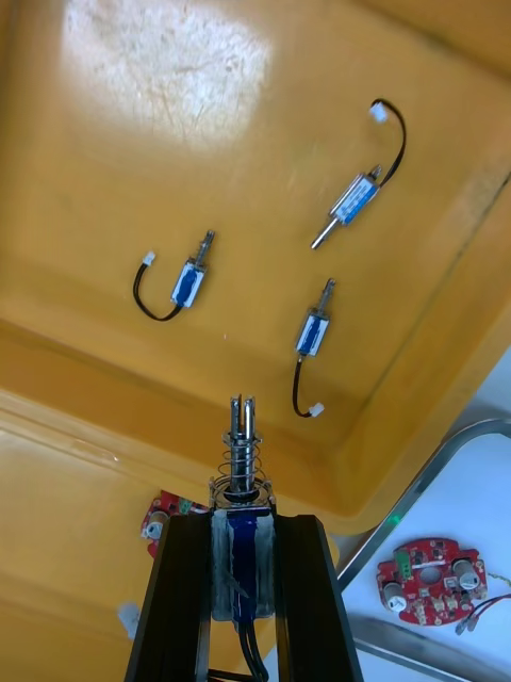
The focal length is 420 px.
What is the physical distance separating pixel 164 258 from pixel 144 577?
1.011 ft

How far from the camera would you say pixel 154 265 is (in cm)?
28.4

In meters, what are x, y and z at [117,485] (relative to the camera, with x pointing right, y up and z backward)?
(-0.109, -0.132, -0.355)

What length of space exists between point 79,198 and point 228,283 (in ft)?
0.366

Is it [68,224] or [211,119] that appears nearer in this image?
[211,119]

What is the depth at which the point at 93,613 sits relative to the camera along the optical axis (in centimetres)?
42.0

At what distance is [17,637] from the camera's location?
0.404 meters

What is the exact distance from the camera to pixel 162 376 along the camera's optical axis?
0.316 m

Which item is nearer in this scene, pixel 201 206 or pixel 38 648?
pixel 201 206

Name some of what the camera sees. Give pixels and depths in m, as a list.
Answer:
- yellow bin (116, 139): 0.256 m

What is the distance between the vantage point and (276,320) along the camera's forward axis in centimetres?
29.4

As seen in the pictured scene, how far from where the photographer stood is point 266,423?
326 mm

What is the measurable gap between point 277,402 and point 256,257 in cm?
11.2

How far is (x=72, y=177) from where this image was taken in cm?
26.6

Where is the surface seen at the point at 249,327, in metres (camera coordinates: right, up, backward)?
(0.003, 0.002, -0.297)

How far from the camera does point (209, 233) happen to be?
0.270 metres

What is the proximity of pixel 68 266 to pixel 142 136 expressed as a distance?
100 mm

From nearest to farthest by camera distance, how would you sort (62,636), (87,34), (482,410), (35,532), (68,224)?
(87,34) → (68,224) → (482,410) → (35,532) → (62,636)
